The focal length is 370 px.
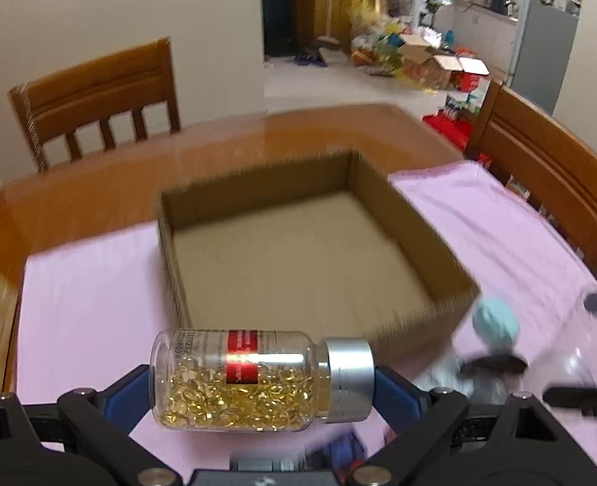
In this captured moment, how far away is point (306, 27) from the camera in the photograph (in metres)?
3.46

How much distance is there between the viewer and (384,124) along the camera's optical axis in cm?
67.2

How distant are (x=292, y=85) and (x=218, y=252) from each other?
2.70m

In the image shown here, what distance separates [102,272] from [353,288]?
0.934ft

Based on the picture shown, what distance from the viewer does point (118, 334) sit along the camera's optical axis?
0.33 m

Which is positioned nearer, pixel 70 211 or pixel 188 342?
pixel 188 342

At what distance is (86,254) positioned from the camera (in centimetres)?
40.2

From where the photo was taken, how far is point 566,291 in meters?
0.39

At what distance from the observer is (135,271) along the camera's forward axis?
0.39m

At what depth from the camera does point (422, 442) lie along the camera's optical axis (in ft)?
0.22

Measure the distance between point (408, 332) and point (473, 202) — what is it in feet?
1.04

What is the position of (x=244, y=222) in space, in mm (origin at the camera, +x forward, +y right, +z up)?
(435, -64, 25)

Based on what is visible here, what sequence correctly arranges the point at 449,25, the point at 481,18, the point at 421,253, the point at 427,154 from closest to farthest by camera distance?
the point at 421,253 < the point at 427,154 < the point at 481,18 < the point at 449,25

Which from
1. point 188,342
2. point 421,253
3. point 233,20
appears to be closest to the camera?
point 188,342

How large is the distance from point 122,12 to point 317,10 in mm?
2371

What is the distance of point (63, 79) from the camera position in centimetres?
63.4

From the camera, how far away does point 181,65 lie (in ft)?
5.99

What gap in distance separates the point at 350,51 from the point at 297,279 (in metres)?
3.77

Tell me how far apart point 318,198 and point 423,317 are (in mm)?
244

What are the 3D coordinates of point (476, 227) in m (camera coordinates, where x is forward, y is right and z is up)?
(0.463, 0.245, 0.026)

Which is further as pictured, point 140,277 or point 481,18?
point 481,18

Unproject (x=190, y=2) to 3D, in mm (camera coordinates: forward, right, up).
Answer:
(1583, -527, 1295)

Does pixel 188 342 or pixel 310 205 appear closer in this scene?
pixel 188 342
